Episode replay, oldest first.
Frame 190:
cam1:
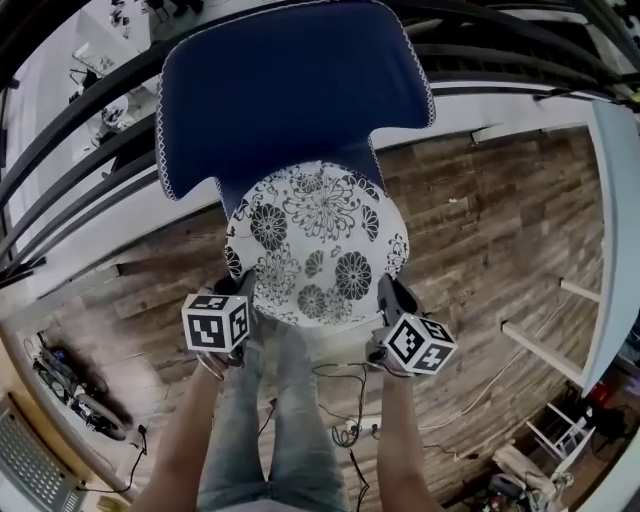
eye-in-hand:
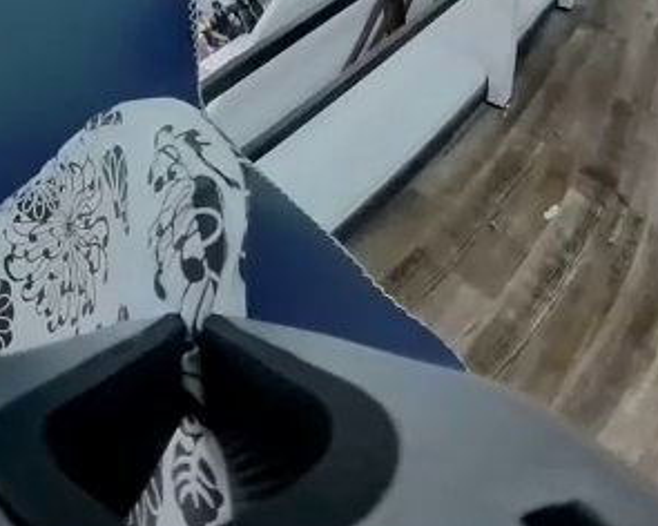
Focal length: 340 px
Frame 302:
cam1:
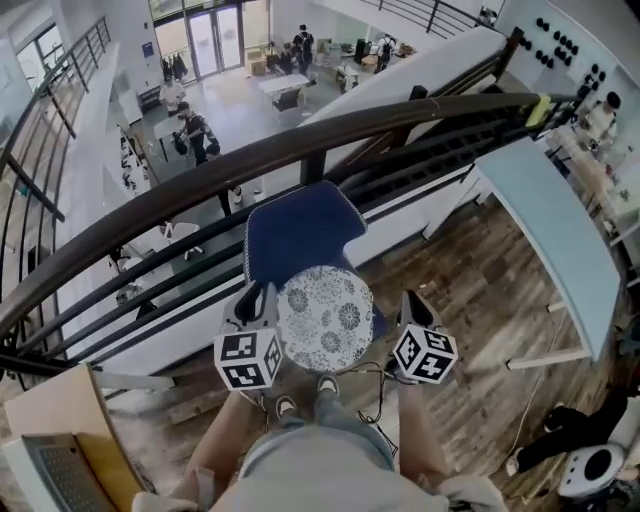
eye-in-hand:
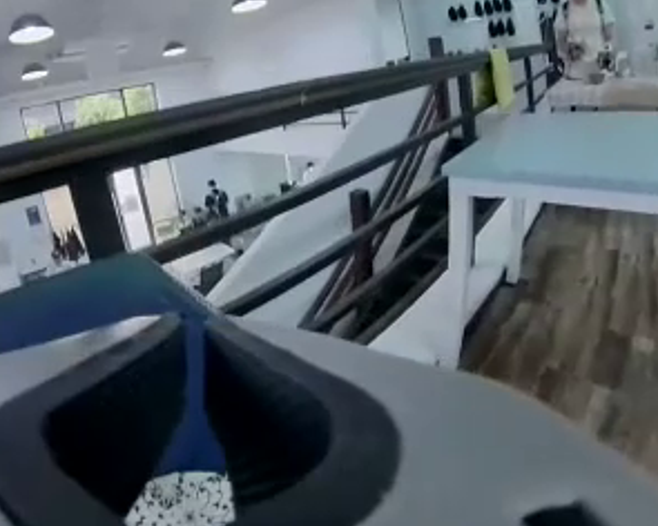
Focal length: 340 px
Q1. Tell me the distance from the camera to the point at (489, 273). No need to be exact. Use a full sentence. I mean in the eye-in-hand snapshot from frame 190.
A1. The depth of the point at (489, 273) is 59 cm.

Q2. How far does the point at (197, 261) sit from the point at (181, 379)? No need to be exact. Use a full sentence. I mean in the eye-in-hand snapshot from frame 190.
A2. The vector from the point at (181, 379) to the point at (197, 261) has a length of 4 cm.

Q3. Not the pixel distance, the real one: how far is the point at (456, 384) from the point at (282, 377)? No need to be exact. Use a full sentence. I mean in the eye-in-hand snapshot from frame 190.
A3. The 3D distance between the point at (456, 384) and the point at (282, 377) comes to 4 cm.

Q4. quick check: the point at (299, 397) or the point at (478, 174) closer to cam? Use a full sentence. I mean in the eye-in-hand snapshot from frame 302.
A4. Of the point at (299, 397) and the point at (478, 174), nearest the camera position is the point at (299, 397).

